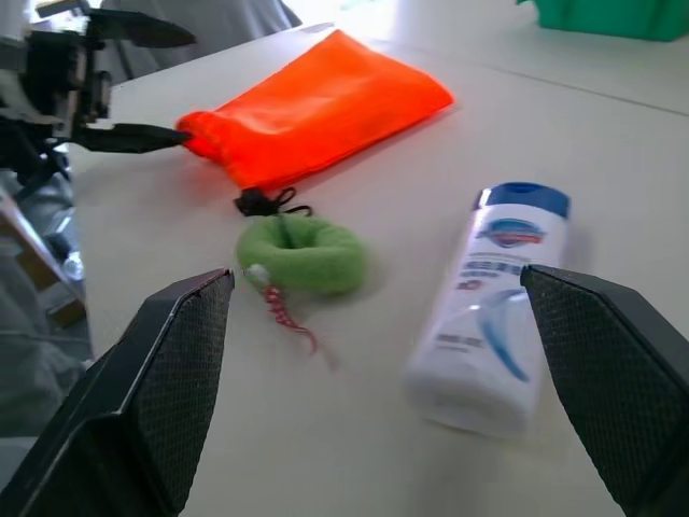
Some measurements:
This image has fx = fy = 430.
* **the spot at pixel (228,190) depth value:** 32.5 centimeters
* **Euclidean distance the spot at pixel (228,190) to the spot at pixel (157,38):** 12.1 centimeters
* **camera-to-spot at pixel (496,225) distance:** 20.0 centimeters
* **true distance the spot at pixel (654,333) to the spot at pixel (340,19):** 82.2 centimeters
* **range to the spot at pixel (340,19):** 75.7 centimeters
